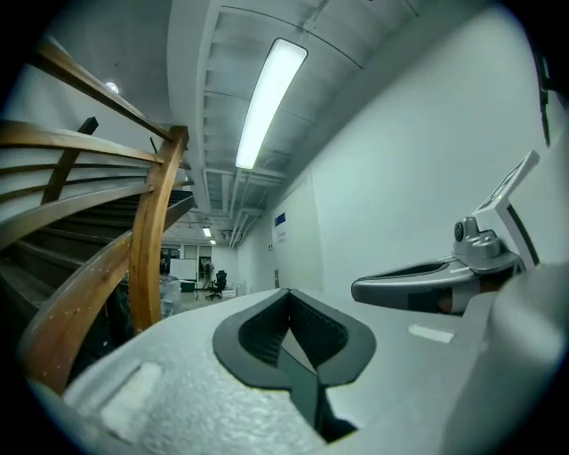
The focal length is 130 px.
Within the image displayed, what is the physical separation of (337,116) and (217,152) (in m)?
1.360

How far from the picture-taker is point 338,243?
893 mm

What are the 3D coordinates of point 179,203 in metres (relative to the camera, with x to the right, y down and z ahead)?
(-1.257, -0.250, 1.324)

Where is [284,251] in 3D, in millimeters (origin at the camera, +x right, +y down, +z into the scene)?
(-18, 314, 1555)

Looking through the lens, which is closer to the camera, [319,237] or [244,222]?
[319,237]

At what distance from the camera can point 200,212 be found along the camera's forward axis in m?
2.572

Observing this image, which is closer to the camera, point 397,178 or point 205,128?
point 397,178

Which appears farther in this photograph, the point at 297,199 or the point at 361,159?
the point at 297,199

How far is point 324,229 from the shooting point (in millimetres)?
1022

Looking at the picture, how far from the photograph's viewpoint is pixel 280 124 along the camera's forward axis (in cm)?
115.1

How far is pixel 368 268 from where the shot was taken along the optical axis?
671 mm

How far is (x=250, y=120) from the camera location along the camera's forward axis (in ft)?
2.696

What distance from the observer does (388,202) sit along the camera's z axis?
0.602 m

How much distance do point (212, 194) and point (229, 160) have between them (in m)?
1.099

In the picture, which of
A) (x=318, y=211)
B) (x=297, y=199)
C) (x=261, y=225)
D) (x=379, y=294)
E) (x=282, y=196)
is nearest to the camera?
(x=379, y=294)

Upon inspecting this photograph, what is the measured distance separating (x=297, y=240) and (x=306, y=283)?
423mm

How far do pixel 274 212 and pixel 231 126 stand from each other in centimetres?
119.3

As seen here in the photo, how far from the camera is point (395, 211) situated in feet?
1.860

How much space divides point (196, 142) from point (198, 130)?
128 mm

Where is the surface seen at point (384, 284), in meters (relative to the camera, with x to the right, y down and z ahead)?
(0.076, 0.047, 0.086)

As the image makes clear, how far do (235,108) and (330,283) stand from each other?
5.466ft

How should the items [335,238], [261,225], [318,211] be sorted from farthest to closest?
[261,225] → [318,211] → [335,238]

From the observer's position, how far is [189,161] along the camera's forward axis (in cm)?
119.4
